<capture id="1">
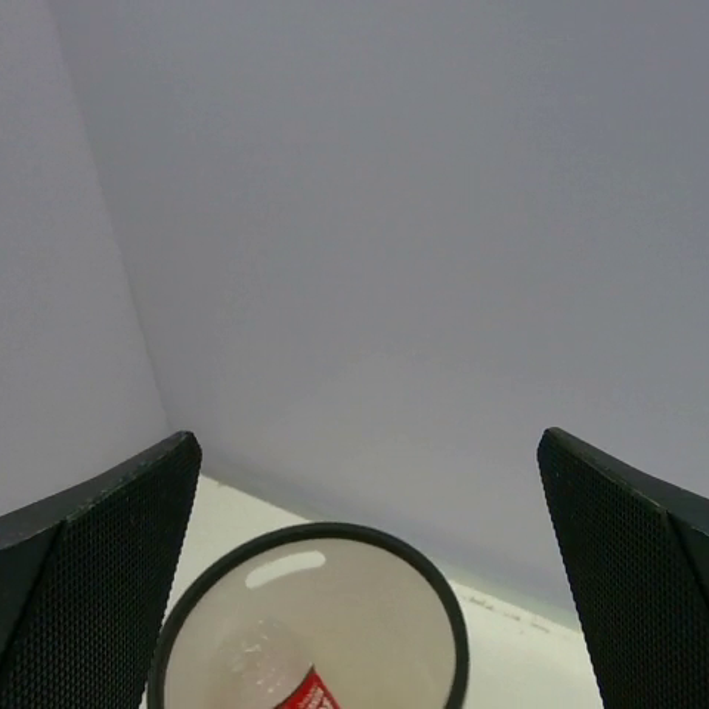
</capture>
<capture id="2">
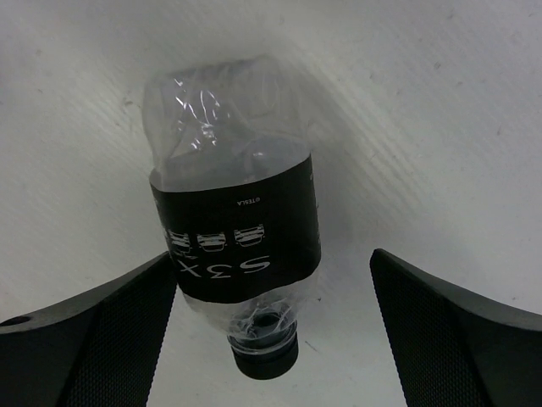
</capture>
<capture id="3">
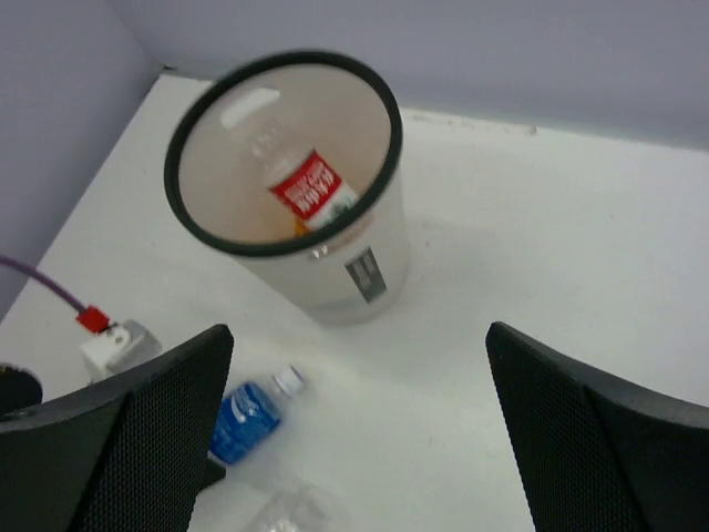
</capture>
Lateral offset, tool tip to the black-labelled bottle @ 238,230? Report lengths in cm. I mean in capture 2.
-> left 1.1 cm
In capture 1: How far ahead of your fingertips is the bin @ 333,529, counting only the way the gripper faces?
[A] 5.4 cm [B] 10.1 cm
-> B
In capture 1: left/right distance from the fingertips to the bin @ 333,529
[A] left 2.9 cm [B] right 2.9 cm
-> A
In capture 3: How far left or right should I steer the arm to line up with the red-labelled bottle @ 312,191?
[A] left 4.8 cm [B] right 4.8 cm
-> A
